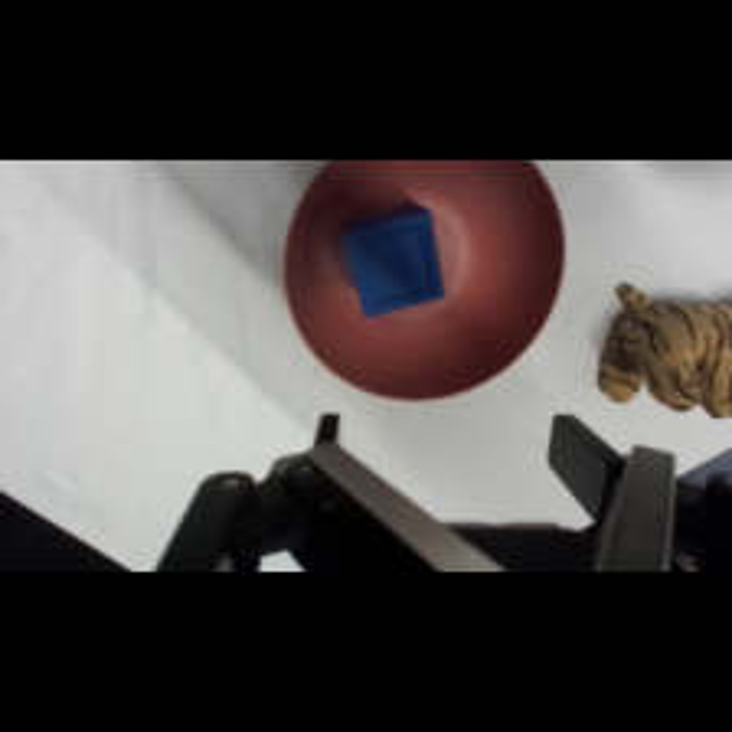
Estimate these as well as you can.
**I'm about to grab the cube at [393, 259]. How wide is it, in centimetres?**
6.1cm

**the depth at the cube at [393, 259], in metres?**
0.276m

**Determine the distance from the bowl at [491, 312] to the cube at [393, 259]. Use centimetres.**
8.4cm

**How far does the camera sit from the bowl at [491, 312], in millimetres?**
296mm

